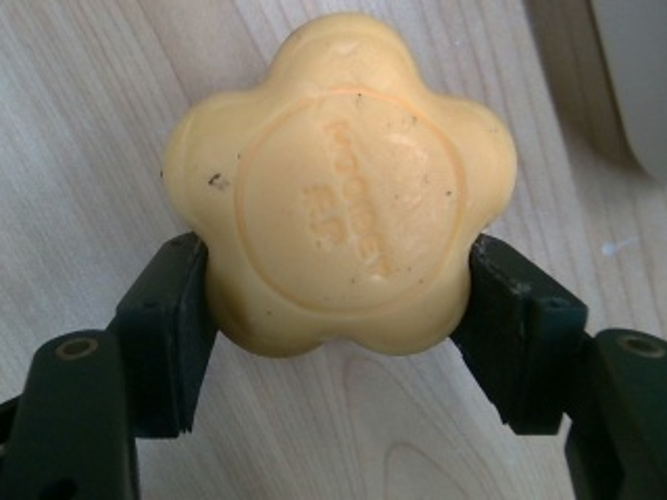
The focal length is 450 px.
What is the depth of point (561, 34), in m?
0.110
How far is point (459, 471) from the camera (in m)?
0.130
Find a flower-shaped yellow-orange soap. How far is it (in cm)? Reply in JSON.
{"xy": [338, 171], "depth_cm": 6.4}
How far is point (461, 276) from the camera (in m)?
0.074
